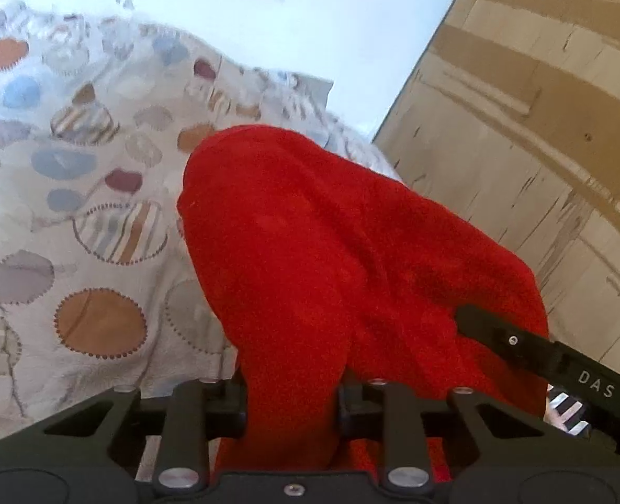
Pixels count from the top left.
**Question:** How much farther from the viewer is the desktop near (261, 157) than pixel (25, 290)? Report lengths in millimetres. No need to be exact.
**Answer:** Not in view.

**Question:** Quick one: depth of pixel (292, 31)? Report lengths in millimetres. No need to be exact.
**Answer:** 1227 millimeters.

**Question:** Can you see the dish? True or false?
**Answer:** False.

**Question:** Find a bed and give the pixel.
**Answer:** (29, 224)

